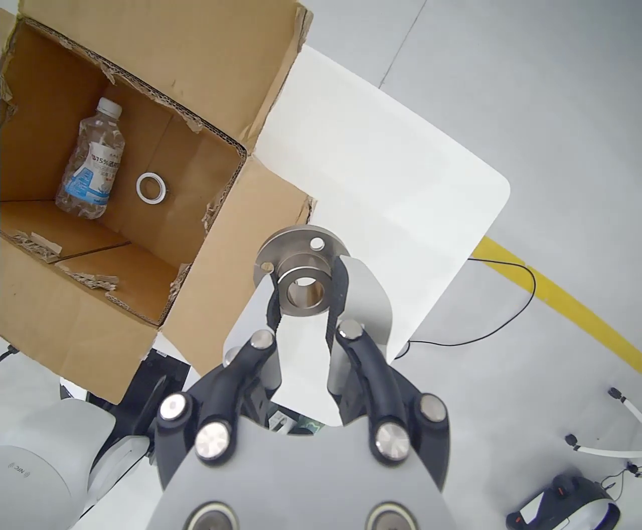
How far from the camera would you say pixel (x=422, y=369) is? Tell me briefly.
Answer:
From the viewpoint of this photo, pixel (x=422, y=369) is 116.0cm away.
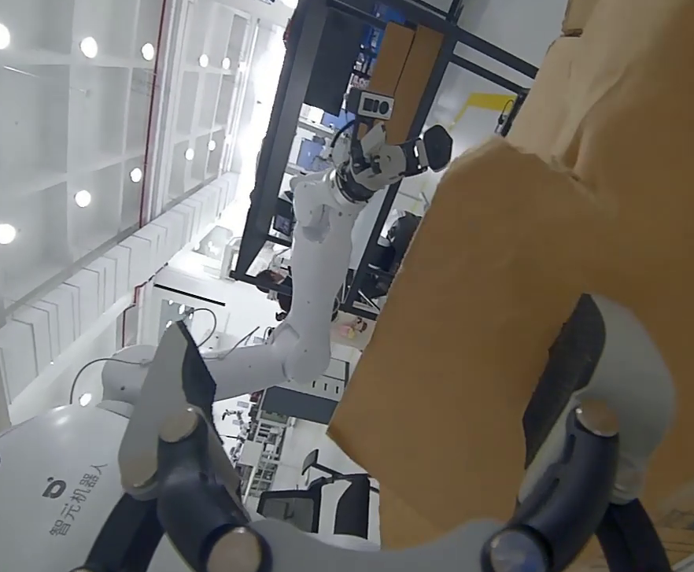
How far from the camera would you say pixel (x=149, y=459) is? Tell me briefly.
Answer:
From the viewpoint of this photo, pixel (x=149, y=459) is 7.9cm away.
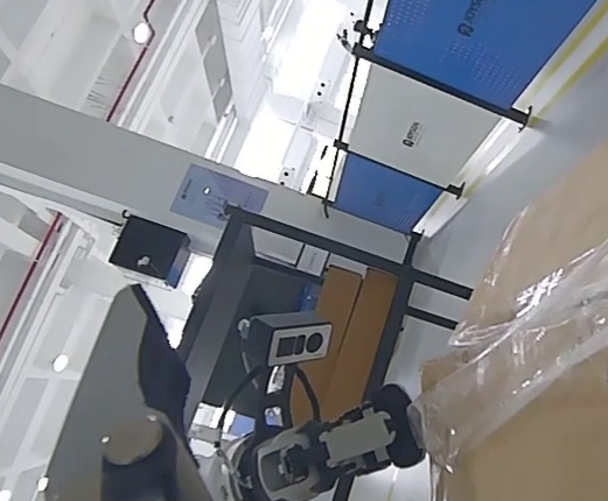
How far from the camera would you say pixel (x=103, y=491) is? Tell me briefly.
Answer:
From the viewpoint of this photo, pixel (x=103, y=491) is 8.1cm away.
